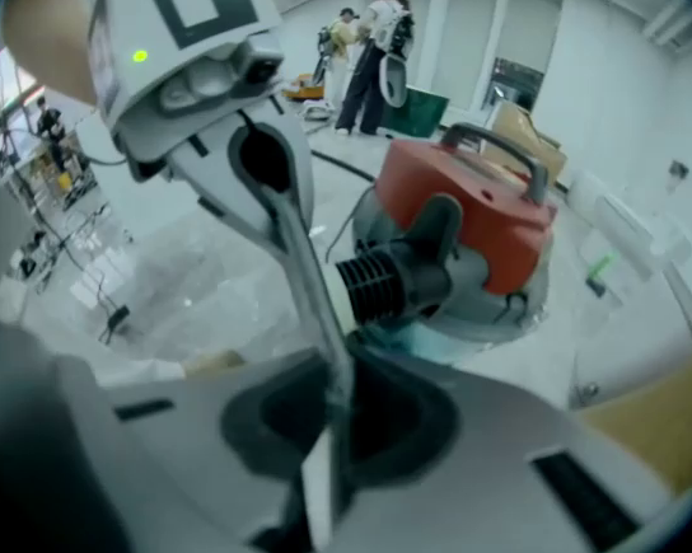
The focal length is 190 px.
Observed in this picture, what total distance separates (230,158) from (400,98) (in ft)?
7.05

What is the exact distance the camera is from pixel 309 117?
2.00 metres

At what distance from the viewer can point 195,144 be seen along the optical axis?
0.07 meters

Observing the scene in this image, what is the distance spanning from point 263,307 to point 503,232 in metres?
0.56

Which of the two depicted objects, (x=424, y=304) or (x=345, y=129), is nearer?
(x=424, y=304)

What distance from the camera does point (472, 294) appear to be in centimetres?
14.9

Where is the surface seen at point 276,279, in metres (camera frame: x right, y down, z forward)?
(-0.223, 0.011, 0.596)

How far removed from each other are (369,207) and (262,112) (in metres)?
0.15

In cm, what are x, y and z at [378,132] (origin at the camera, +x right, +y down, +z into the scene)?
(36.7, -158.8, 176.2)

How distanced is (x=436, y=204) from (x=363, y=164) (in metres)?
1.29

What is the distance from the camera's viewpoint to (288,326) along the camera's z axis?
51.1 cm

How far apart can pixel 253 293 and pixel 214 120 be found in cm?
55.3

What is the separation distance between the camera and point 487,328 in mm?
165

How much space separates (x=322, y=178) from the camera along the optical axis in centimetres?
100.6

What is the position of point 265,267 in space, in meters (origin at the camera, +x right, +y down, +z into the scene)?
(-0.273, -0.027, 0.617)

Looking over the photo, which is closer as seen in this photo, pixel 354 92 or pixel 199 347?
pixel 199 347

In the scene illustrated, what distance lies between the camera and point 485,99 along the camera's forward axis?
5.732 ft

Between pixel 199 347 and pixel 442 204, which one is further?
pixel 199 347

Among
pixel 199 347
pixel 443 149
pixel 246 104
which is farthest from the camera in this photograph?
pixel 199 347

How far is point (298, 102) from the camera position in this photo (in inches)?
129.41

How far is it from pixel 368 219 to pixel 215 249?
0.68 meters

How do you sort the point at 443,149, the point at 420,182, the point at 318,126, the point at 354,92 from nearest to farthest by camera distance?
the point at 420,182
the point at 443,149
the point at 354,92
the point at 318,126

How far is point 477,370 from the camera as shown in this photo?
448mm
